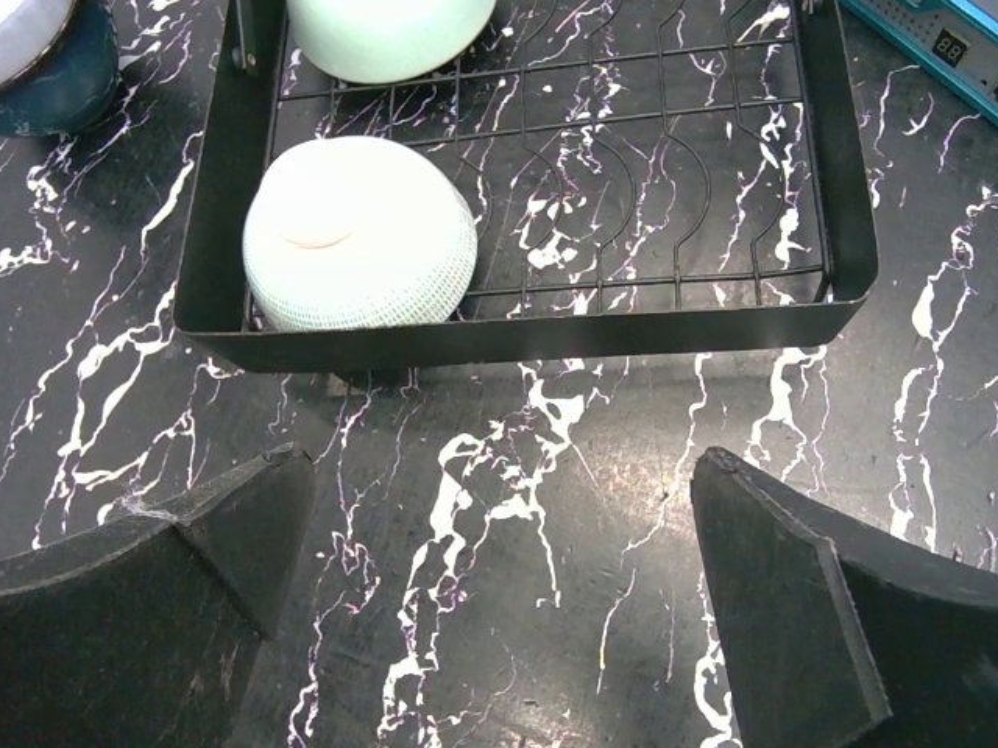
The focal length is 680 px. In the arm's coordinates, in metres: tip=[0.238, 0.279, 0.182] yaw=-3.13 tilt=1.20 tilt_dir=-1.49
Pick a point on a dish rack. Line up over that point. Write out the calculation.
Dish rack: at (635, 125)
Going straight down, the gripper lands at: (578, 536)
Error right in the picture ~ 0.038 m
Error up in the picture ~ 0.214 m
Picture right, in the arm's axes = (cos(yaw), sin(yaw)) = (cos(-3.13), sin(-3.13)) = (-1.000, -0.012)
Picture up, in the arm's axes = (-sin(yaw), cos(yaw)) = (0.012, -1.000)
Move = error right * picture right + error up * picture up = 0.038 * (-1.000, -0.012) + 0.214 * (0.012, -1.000) = (-0.035, -0.214) m
New position = tip + move = (0.238, 0.279) + (-0.035, -0.214) = (0.203, 0.065) m
Length of the move = sqrt((-0.035)**2 + (-0.214)**2) = 0.217 m
Lined up already (within 0.02 m)? 0.217 >= 0.02, so no
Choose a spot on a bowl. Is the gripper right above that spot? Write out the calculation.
Bowl: at (373, 39)
Going straight down, the gripper lands at: (578, 536)
Error right in the picture ~ -0.087 m
Error up in the picture ~ 0.238 m
Picture right, in the arm's axes = (cos(yaw), sin(yaw)) = (cos(-3.13), sin(-3.13)) = (-1.000, -0.012)
Picture up, in the arm's axes = (-sin(yaw), cos(yaw)) = (0.012, -1.000)
Move = error right * picture right + error up * picture up = -0.087 * (-1.000, -0.012) + 0.238 * (0.012, -1.000) = (0.090, -0.237) m
New position = tip + move = (0.238, 0.279) + (0.090, -0.237) = (0.328, 0.042) m
Length of the move = sqrt(0.090**2 + (-0.237)**2) = 0.254 m
Lined up (within 0.02 m)? 0.254 >= 0.02, so no
